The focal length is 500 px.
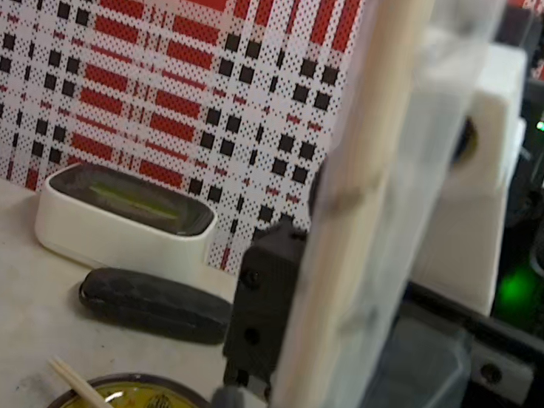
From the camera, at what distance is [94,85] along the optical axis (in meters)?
0.714

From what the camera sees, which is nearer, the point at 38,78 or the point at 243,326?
the point at 243,326

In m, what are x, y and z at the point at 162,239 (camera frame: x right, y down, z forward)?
(-0.117, 0.031, 0.546)

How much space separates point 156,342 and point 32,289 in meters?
0.135

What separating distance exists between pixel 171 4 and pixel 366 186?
26.58 inches

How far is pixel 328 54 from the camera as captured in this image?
63.8cm

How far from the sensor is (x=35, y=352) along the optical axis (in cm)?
45.1

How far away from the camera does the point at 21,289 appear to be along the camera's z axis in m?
0.510

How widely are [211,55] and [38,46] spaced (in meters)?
0.267

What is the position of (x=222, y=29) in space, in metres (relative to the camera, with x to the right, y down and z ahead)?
(-0.066, -0.225, 0.655)

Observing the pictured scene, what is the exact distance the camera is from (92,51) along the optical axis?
0.701m

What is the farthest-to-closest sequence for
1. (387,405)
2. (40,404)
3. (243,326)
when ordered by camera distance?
(40,404), (243,326), (387,405)

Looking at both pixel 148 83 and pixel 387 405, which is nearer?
pixel 387 405

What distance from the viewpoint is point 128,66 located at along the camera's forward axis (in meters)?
0.696

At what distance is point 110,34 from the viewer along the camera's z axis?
688 mm

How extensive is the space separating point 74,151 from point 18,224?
17.2cm

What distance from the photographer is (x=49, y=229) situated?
56.3 centimetres

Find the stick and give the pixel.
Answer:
[375,90]
